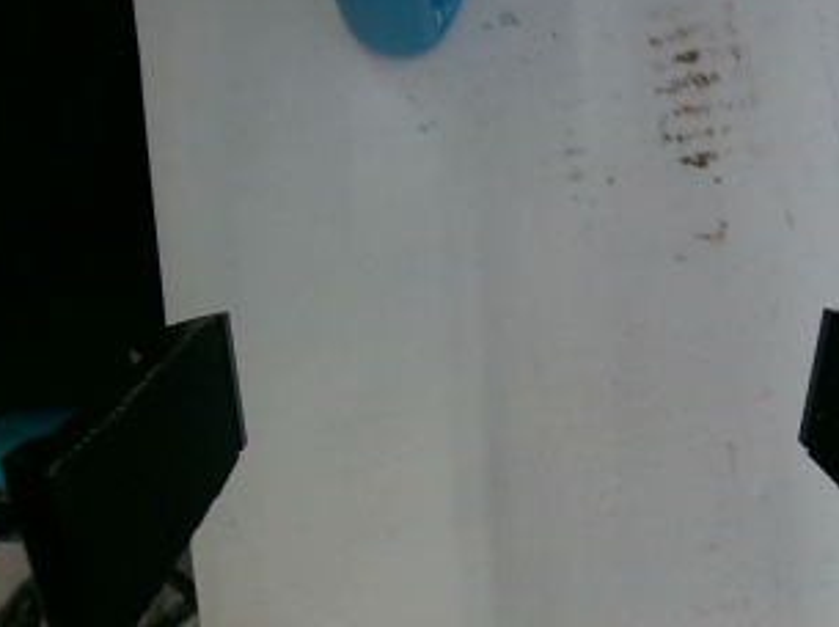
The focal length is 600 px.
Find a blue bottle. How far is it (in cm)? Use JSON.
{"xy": [397, 1], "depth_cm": 21.5}
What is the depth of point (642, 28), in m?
0.262
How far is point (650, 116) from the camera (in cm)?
26.1
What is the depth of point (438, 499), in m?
0.260
